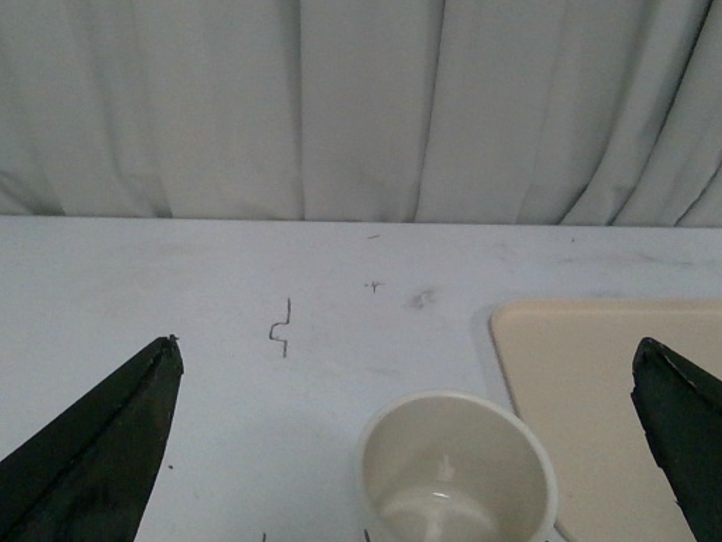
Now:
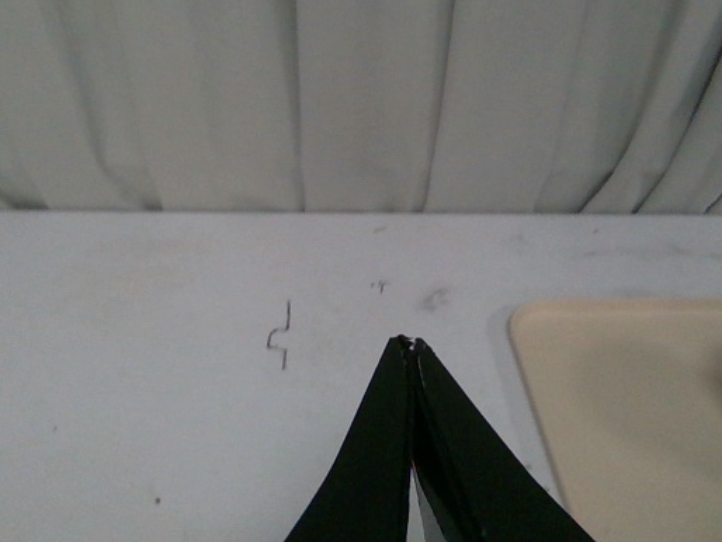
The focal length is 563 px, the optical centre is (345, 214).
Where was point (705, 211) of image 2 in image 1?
[674, 224]
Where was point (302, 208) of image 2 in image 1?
[302, 216]
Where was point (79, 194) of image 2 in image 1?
[95, 201]
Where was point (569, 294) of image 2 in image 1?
[546, 295]
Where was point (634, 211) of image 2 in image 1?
[608, 223]
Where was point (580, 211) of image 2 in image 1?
[559, 223]
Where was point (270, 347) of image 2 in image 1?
[272, 338]
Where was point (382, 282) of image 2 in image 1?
[375, 283]
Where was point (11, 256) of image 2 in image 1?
[32, 256]
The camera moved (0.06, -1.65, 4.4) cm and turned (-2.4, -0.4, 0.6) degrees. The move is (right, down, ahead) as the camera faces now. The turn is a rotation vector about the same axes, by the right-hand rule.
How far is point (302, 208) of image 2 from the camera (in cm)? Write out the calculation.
In image 1: (302, 216)
Lens distortion: small
With the camera's turn undone = (302, 216) rotated by (2.4, 0.4, -0.6) degrees = (306, 193)
Disparity in y = 193 - 208 = -15 px
Pixels from centre = 193 - 214 = -21 px
Depth = (focal length * move down - pixels from centre * move ahead) / disparity = (563 * (-1.65) - (-21) * 4.4) / (-15) = (-928.95 - (-92.4)) / (-15) = -836.55 / (-15) = 55.8 cm
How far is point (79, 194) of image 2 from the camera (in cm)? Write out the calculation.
In image 1: (95, 201)
Lens distortion: small
With the camera's turn undone = (95, 201) rotated by (2.4, 0.4, -0.6) degrees = (99, 180)
Disparity in x = 99 - 79 = 20 px
Pixels from centre = 99 - 345 = -246 px
Depth = (focal length * move right - pixels from centre * move ahead) / disparity = (563 * 0.06 - (-246) * 4.4) / 20 = (33.78 - (-1082.4)) / 20 = 1116.18 / 20 = 55.8 cm
